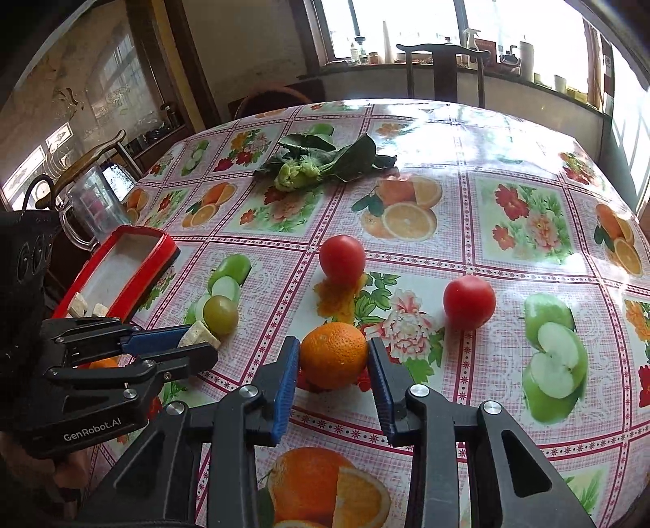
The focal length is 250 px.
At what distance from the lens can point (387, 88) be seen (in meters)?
1.054

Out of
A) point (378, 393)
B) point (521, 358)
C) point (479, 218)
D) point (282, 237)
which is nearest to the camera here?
point (378, 393)

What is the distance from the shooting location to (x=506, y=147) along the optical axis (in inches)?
8.46

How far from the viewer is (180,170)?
1.253ft

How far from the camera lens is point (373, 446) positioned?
4.12 inches

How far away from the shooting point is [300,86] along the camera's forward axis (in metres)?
1.227

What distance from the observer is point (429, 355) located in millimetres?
130

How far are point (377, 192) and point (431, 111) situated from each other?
0.673ft

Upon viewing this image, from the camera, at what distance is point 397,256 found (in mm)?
181

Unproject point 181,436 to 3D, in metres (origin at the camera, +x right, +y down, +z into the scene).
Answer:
(-0.045, 0.047, 0.054)

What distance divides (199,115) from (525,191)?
197.6 cm

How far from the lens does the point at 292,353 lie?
0.105 meters

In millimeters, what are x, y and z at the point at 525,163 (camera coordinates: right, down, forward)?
(217, -129, 194)

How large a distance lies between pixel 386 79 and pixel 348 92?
9.96 inches

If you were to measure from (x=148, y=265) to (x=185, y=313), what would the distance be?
77 millimetres

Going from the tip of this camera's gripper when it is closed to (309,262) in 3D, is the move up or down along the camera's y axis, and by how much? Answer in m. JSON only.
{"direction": "up", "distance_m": 0.050}

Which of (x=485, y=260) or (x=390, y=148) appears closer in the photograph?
(x=485, y=260)

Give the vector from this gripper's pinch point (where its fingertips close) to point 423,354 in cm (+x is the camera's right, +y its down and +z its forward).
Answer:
(5.1, 0.6, 0.3)

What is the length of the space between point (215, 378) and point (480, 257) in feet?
0.680

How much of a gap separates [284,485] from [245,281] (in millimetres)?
152

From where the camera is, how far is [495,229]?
0.171 meters

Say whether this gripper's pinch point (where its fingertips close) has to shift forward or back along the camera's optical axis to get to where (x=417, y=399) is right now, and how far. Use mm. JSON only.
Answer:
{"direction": "back", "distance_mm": 56}

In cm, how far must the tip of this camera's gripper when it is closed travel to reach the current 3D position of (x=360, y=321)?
3.1

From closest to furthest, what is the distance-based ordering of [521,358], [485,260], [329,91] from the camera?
[521,358], [485,260], [329,91]

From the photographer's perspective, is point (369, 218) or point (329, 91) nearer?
point (369, 218)

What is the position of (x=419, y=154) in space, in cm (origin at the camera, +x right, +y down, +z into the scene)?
(9.9, -14.0, 24.3)

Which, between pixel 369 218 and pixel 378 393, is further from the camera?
pixel 369 218
